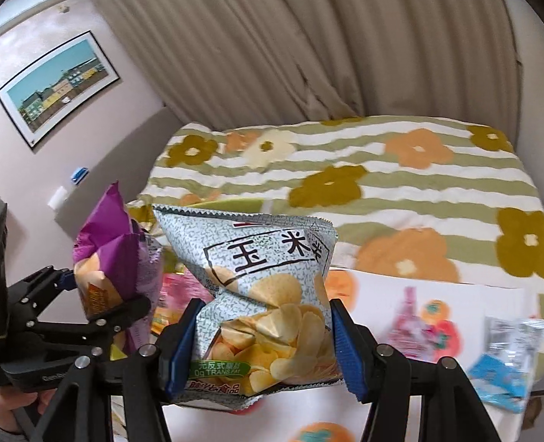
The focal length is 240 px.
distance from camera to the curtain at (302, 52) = 873 mm.
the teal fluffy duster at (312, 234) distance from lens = Teal fluffy duster not visible.
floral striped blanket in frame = Yes.
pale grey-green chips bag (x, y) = (264, 289)
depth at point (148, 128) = 1245 mm.
